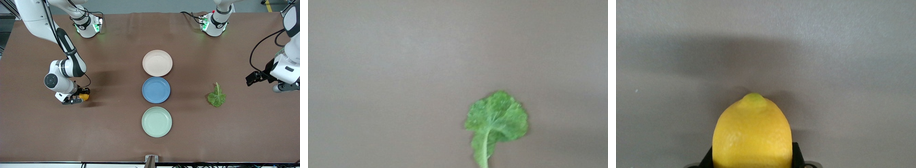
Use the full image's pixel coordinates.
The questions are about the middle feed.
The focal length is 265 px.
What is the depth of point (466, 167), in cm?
58.6
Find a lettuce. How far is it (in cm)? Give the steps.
Position in the image: (496, 122)
Edges: (472, 146), (516, 101)
Apparent span = √((516 - 472)² + (146 - 101)²) = 63 px
Actual span ≈ 14.0 cm
Distance from the camera = focal length × actual span / apparent span = 265 × 14.0 / 63 = 58.9 cm
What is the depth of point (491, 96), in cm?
56.8
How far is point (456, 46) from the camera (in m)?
0.568
